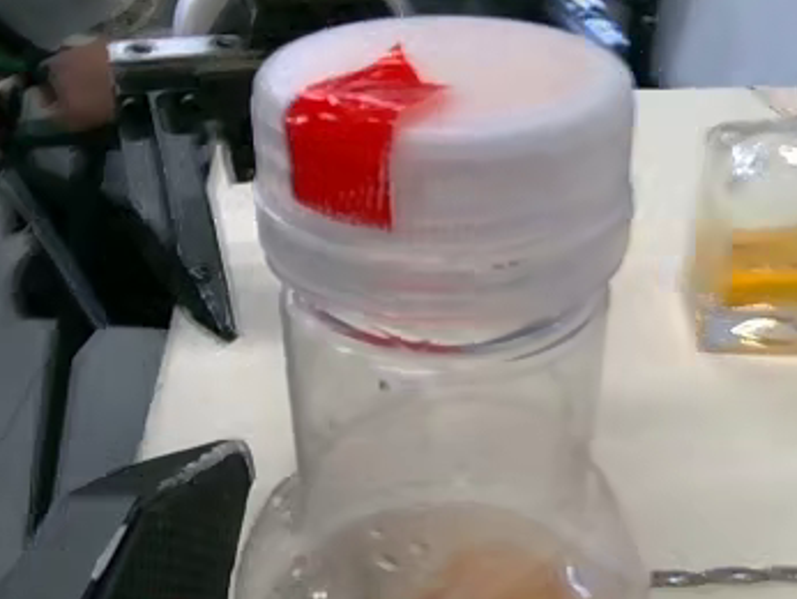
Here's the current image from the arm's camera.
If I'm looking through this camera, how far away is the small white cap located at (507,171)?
About 7 centimeters.
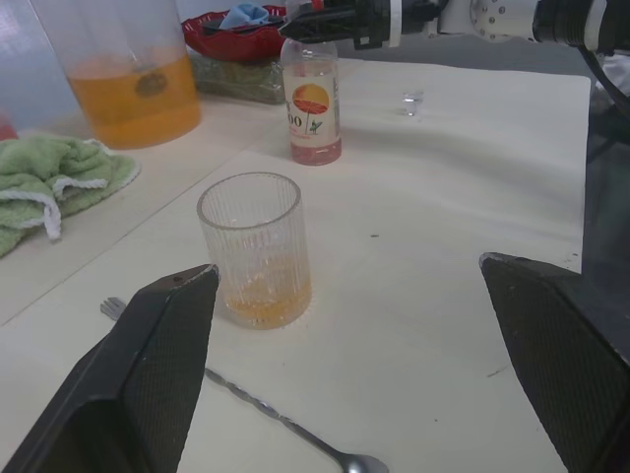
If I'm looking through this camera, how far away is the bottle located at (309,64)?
About 40 centimeters.
